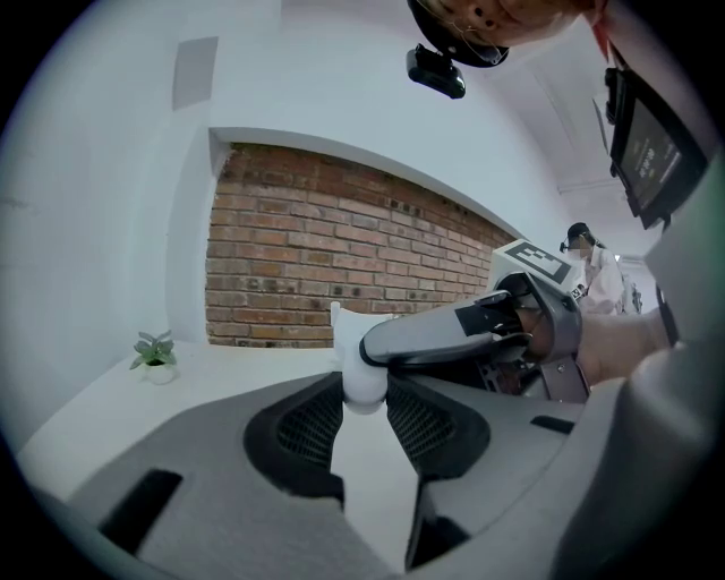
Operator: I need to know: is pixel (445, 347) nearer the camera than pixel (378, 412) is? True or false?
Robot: True
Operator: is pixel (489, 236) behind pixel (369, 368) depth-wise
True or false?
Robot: True
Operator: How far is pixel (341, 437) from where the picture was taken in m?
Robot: About 0.197m
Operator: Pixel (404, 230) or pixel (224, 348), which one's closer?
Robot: Pixel (224, 348)
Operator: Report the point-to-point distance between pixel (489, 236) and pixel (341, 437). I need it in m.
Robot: About 1.363m
